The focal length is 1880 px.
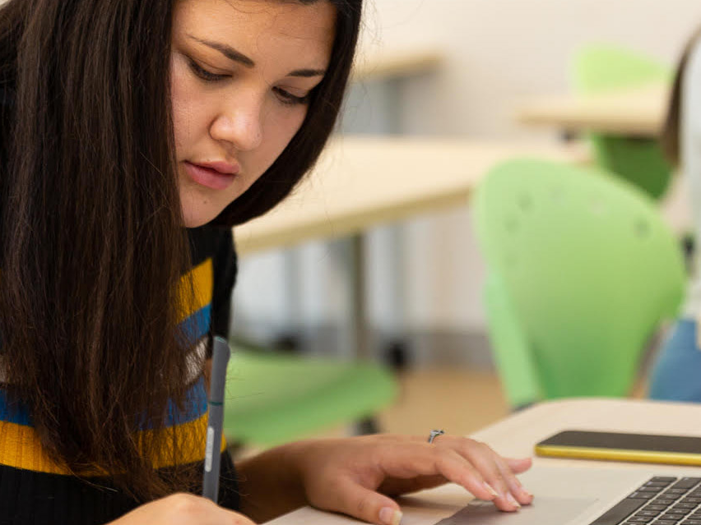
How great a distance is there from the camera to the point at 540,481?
4.42 feet

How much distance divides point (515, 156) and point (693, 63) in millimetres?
337

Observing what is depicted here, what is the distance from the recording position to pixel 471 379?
4.98m

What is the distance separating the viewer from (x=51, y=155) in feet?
3.63

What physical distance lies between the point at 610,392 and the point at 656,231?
226mm

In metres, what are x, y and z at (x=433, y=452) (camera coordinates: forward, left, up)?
(1.28, -0.06, -0.13)

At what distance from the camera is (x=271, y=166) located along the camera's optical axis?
1.32 metres

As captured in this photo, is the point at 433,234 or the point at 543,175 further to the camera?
the point at 433,234

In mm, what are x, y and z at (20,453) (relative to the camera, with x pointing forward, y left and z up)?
(1142, 202, -117)

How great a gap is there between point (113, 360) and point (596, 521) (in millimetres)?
334

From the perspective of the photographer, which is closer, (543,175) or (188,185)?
(188,185)

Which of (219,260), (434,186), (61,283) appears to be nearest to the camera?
(61,283)

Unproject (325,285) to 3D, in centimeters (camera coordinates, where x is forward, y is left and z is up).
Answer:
(534, 7, -7)

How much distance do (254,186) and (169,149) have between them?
0.22 meters

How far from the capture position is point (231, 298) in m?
1.49

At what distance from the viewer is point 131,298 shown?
1120 mm

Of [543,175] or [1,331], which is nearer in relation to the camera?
[1,331]

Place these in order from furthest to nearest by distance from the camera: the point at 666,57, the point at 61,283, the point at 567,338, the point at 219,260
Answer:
1. the point at 666,57
2. the point at 567,338
3. the point at 219,260
4. the point at 61,283

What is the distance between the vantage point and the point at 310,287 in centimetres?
538

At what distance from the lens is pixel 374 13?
1324 millimetres

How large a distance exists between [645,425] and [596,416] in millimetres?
51

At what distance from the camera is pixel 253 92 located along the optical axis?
1120 mm

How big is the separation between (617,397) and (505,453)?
0.91 m
